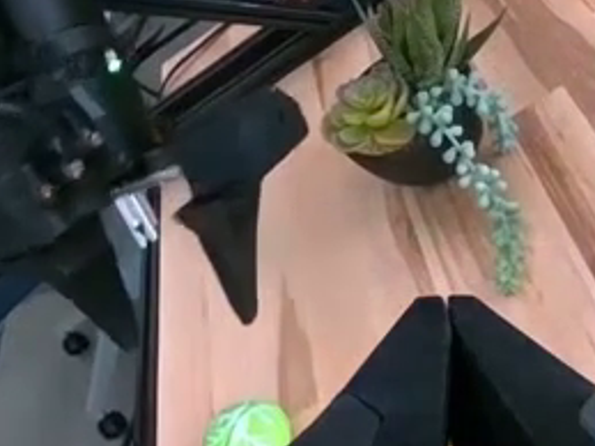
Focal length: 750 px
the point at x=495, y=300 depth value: 0.4 m
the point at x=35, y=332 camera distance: 2.6 m
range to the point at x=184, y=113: 0.8 m
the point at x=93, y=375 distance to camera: 2.2 m
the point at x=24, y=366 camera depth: 2.5 m
